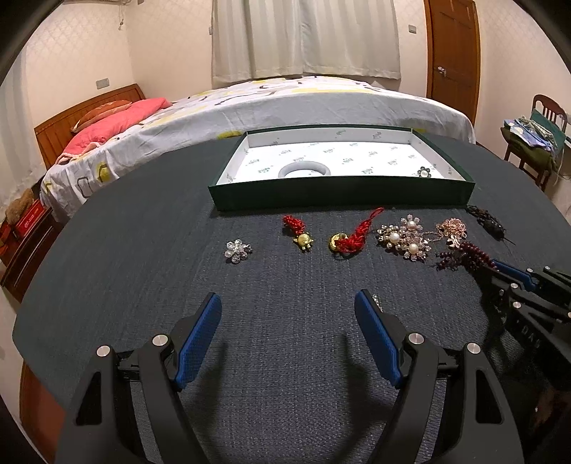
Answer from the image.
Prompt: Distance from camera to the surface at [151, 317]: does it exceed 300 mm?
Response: nope

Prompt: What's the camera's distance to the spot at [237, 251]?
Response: 188 mm

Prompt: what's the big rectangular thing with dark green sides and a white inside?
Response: a shallow tray or box

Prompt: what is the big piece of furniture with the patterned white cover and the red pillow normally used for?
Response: it's a bed, so it's used for sleeping or resting on.

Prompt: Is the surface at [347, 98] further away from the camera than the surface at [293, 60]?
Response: nope

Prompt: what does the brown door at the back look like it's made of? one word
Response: wood

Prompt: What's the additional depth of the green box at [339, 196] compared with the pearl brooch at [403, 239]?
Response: 53 mm

